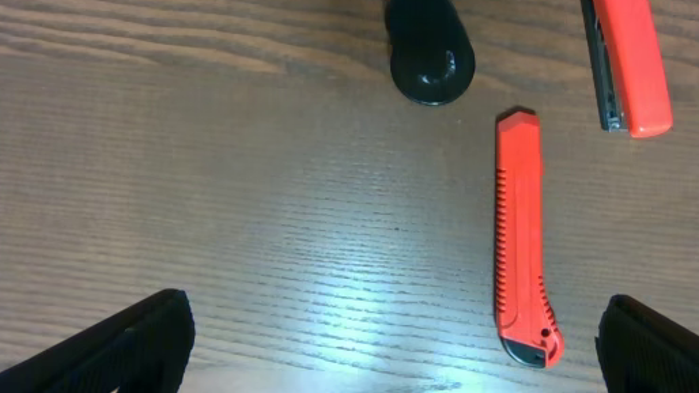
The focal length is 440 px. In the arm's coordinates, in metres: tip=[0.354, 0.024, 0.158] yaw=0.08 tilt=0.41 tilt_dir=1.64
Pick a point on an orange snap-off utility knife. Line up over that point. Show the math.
Orange snap-off utility knife: pixel (531, 335)
Spot straight below the gripper: (391, 202)
Error right in the picture ≈ 0.081 m
Error up in the picture ≈ -0.075 m
Picture right, in the arm's axes = (cos(yaw), sin(yaw)) = (cos(0.08), sin(0.08)) = (0.997, 0.080)
Picture up, in the arm's axes = (-sin(yaw), cos(yaw)) = (-0.080, 0.997)
Move = error right * picture right + error up * picture up = 0.081 * (0.997, 0.080) + (-0.075) * (-0.080, 0.997) = (0.087, -0.068) m
Target = tip + move = (0.354, 0.024) + (0.087, -0.068) = (0.441, -0.044) m
Length of the move = sqrt(0.087^2 + (-0.068)^2) = 0.110 m
Already lined up (within 0.02 m)? 0.110 >= 0.02, so no
